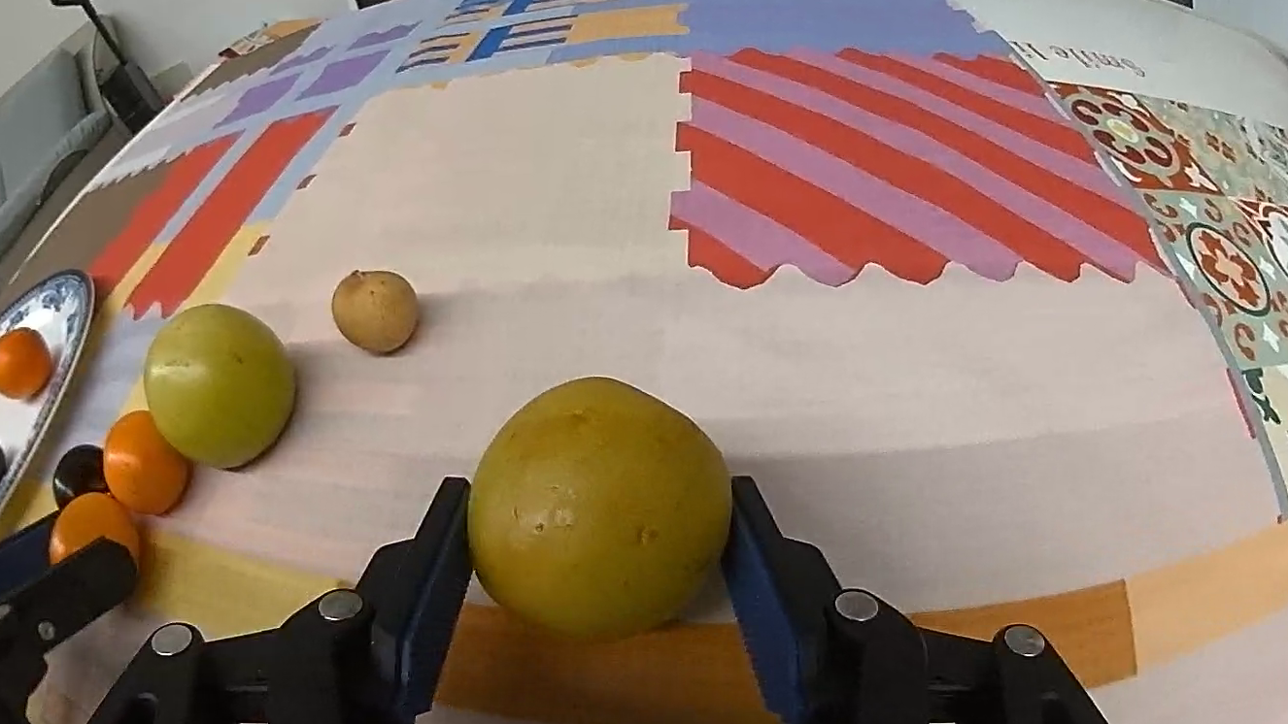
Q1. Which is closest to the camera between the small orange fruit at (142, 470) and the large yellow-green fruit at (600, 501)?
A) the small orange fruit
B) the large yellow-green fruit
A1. B)

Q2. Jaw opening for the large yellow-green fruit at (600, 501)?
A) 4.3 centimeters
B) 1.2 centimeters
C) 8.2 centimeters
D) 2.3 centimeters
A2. A)

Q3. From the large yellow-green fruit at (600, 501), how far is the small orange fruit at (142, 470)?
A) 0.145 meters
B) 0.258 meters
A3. A)

